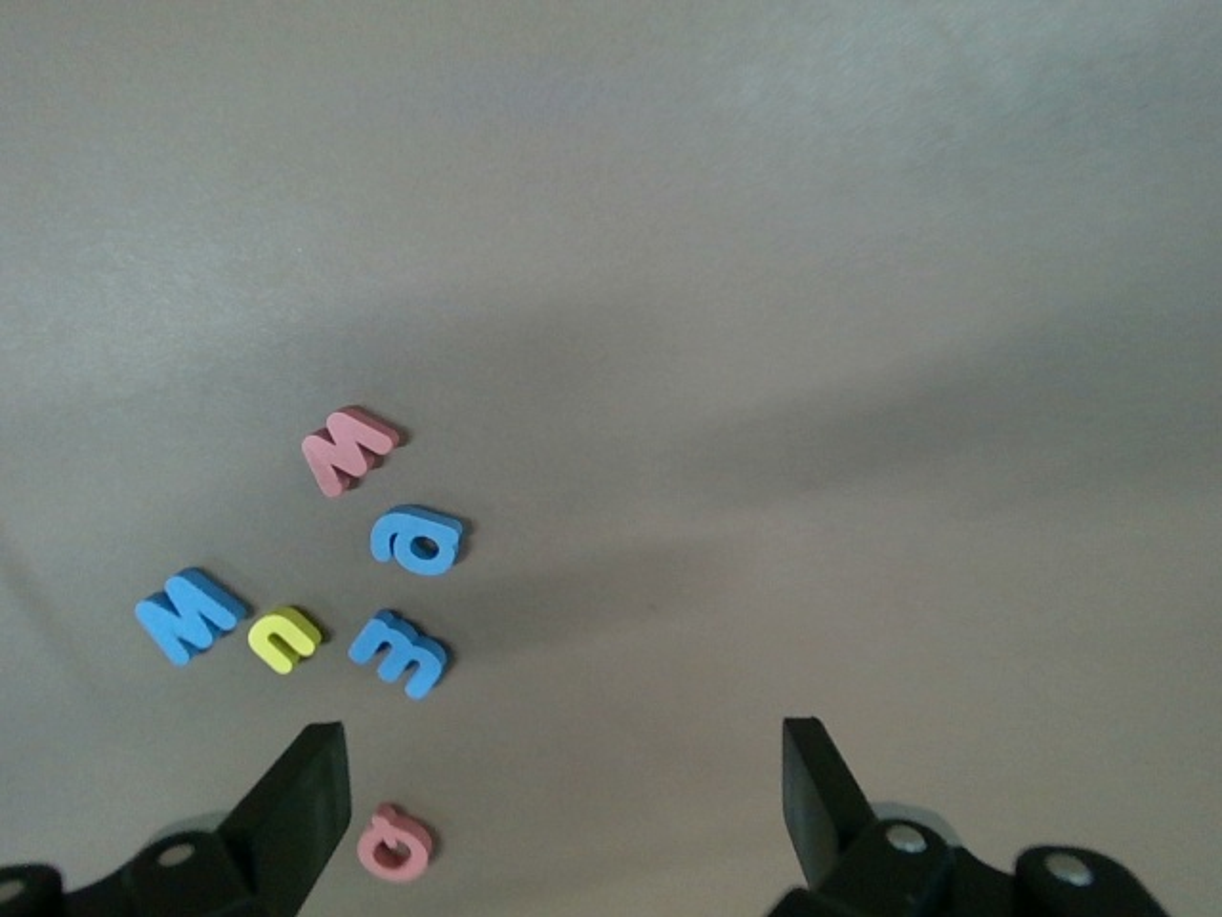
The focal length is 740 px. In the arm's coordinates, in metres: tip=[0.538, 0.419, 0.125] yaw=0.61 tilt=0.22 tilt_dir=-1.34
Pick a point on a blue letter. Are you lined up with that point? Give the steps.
Blue letter: pixel (388, 629)
Spot straight below the gripper: (610, 513)
Offset right in the picture ≈ -0.090 m
Offset up in the picture ≈ -0.048 m
Picture right, in the arm's axes = (cos(yaw), sin(yaw)) = (cos(0.61), sin(0.61)) = (0.820, 0.573)
Picture up, in the arm's axes = (-sin(yaw), cos(yaw)) = (-0.573, 0.820)
Move = offset right × picture right + offset up × picture up = -0.090 × (0.820, 0.573) + (-0.048) × (-0.573, 0.820) = (-0.046, -0.091) m
New position = tip + move = (0.538, 0.419) + (-0.046, -0.091) = (0.492, 0.328) m
Length of the move = √((-0.046)² + (-0.091)²) = 0.102 m
Lined up (within 0.02 m)? 0.102 ≥ 0.02, so no
